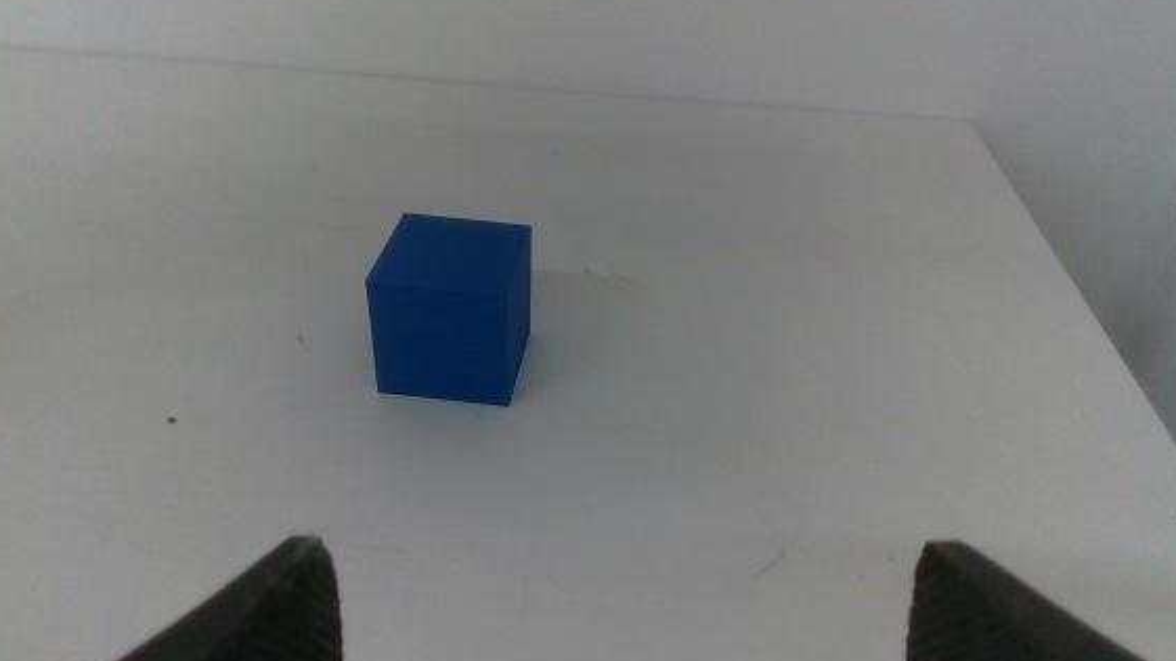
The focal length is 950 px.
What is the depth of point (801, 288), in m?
0.45
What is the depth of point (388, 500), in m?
0.33
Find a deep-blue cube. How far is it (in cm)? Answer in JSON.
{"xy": [447, 282], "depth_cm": 34.1}
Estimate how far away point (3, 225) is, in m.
0.45
